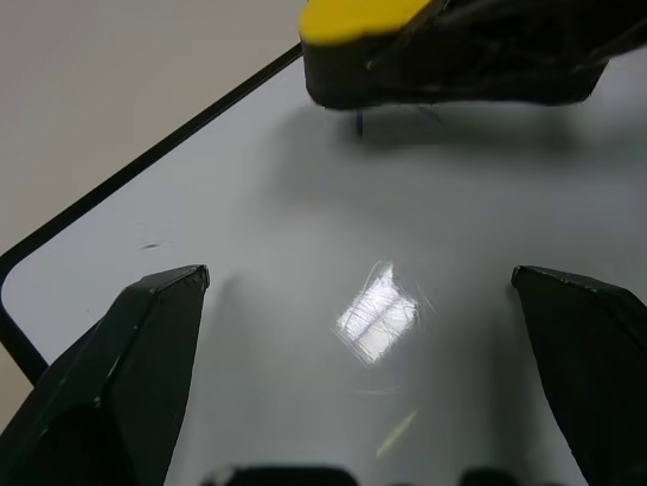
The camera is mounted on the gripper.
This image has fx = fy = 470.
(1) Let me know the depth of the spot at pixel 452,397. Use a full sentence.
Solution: From where the picture was taken, the spot at pixel 452,397 is about 96 millimetres away.
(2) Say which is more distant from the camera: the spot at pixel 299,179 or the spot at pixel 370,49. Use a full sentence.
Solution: Between the spot at pixel 299,179 and the spot at pixel 370,49, the greater distance from the camera belongs to the spot at pixel 299,179.
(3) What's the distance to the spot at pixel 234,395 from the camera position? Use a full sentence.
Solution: The estimated depth of the spot at pixel 234,395 from the camera is 100 millimetres.
